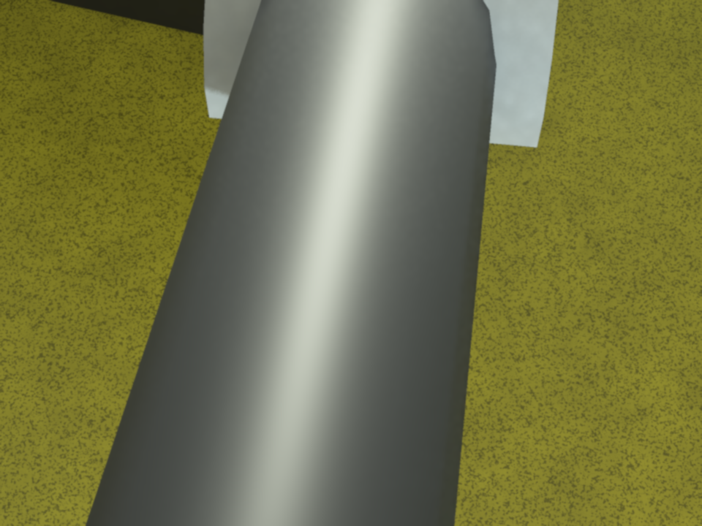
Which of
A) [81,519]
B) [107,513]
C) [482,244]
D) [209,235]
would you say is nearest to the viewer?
[107,513]

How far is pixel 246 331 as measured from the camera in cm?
29.6

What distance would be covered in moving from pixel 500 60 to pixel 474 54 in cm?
3.0

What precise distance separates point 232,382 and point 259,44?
131 millimetres

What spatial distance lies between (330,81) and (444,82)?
0.092ft

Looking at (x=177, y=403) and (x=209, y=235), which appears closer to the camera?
(x=177, y=403)

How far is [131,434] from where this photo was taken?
0.955 ft

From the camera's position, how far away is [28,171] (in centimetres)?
195.5

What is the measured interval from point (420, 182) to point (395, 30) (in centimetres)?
5.3

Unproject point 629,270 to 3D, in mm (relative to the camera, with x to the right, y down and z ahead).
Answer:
(288, 8, 1898)

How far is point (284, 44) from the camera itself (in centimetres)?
38.6

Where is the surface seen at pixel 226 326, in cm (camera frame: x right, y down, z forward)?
(-2.0, 1.0, 30.0)

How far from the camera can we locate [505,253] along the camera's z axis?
75.10 inches

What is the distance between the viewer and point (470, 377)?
1.820m

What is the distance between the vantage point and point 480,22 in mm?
419

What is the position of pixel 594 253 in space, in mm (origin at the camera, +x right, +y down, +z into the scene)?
(253, -9, 1910)

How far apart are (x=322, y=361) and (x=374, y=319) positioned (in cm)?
1.8

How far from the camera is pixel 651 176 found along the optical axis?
1.970 meters

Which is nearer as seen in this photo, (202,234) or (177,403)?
(177,403)

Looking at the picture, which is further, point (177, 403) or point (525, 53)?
point (525, 53)

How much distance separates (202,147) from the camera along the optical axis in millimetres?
1979

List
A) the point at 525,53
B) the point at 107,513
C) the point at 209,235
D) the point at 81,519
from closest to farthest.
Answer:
the point at 107,513, the point at 209,235, the point at 525,53, the point at 81,519
